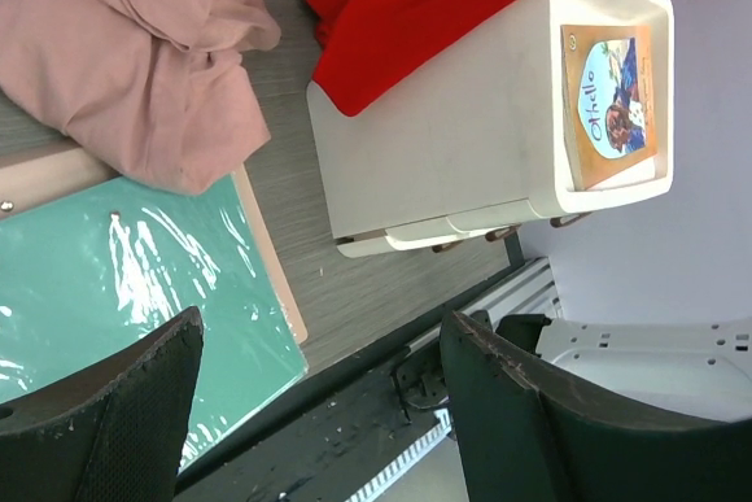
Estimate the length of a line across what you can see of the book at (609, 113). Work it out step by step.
Physical size ≈ 13.1 cm
Edge pixels: (605, 25), (612, 176)
Size in pixels = √((612 - 605)² + (176 - 25)²) = 151 px
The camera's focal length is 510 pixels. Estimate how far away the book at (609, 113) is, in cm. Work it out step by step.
Distance = focal length × physical size / size in pixels = 510 × 13.1 / 151 = 44.2 cm
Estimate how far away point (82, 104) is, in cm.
35.7
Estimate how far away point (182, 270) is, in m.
0.417
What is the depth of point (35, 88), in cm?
34.8
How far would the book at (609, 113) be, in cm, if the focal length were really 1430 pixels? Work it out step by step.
Distance = focal length × physical size / size in pixels = 1430 × 13.1 / 151 = 124.1 cm
